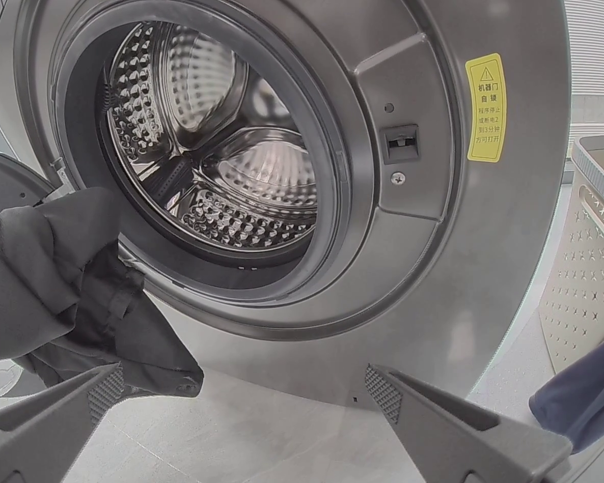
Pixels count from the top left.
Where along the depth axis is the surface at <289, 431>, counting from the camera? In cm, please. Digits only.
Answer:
43.2
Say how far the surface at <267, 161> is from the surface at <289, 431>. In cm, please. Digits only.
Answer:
51.9
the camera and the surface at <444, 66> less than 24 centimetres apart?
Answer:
yes
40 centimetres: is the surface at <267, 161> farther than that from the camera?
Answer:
yes
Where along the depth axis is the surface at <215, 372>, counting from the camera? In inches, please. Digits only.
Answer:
21.9
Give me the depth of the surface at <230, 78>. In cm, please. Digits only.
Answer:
39.4
